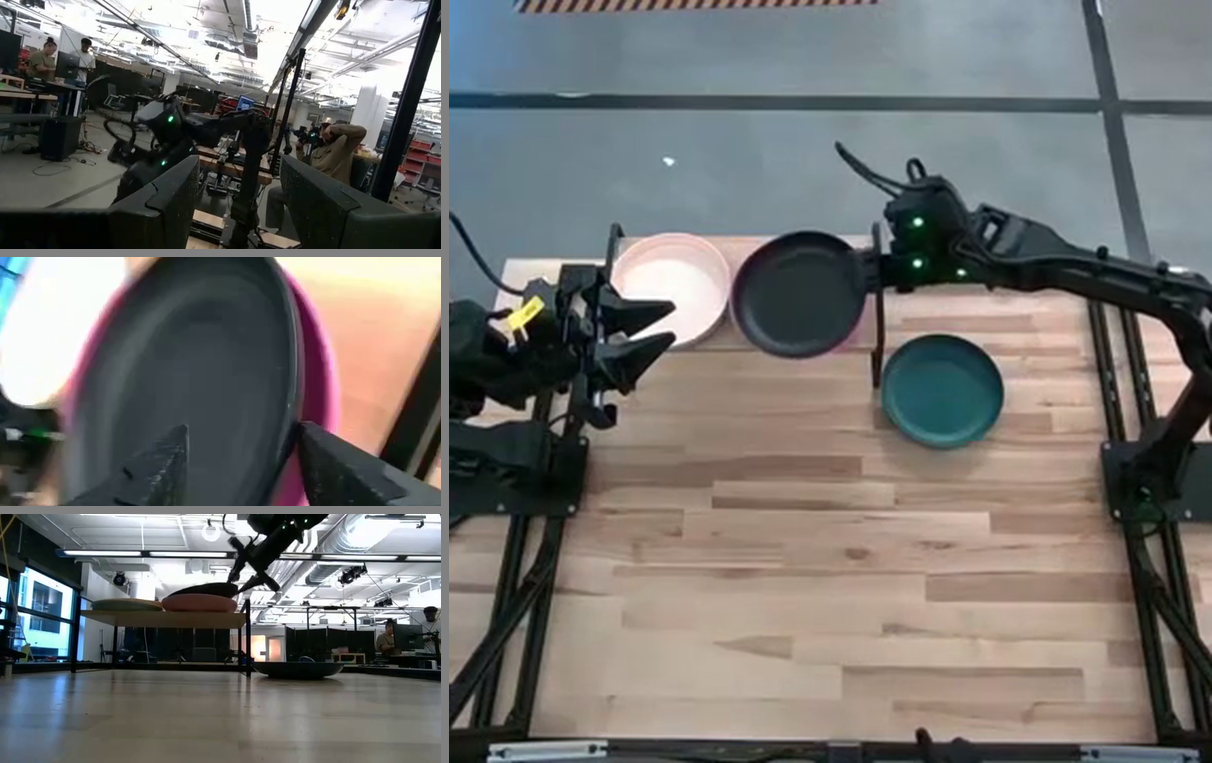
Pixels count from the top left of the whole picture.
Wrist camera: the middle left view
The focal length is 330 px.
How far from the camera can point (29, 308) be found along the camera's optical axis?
34.8 centimetres

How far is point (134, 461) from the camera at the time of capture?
77mm

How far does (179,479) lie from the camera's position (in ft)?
0.295

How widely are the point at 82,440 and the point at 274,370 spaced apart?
0.150 meters

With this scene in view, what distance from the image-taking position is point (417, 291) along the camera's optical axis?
0.559 feet

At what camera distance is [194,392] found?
194 millimetres

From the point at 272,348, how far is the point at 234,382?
3.1cm

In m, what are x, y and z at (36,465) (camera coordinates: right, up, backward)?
(-0.301, -0.137, -0.533)

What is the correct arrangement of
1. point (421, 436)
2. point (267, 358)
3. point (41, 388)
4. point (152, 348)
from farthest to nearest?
point (41, 388) → point (152, 348) → point (267, 358) → point (421, 436)

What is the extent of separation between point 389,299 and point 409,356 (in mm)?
34

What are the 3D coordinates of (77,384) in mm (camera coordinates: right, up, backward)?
(-105, -2, -242)

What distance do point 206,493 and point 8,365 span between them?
10.86 inches

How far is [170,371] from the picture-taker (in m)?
0.212

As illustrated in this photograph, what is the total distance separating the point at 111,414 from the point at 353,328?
0.165 m

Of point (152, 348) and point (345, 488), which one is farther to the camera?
point (152, 348)

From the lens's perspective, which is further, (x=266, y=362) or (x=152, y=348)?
(x=152, y=348)

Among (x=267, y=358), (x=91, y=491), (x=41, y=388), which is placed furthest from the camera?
(x=41, y=388)

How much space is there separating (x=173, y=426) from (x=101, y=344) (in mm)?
91

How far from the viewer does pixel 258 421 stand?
15.6 cm

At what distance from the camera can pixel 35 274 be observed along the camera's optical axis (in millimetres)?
348

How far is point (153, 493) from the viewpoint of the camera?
6.5 centimetres

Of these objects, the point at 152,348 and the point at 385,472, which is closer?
the point at 385,472

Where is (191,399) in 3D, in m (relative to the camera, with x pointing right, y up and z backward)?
(-0.018, -0.011, -0.195)
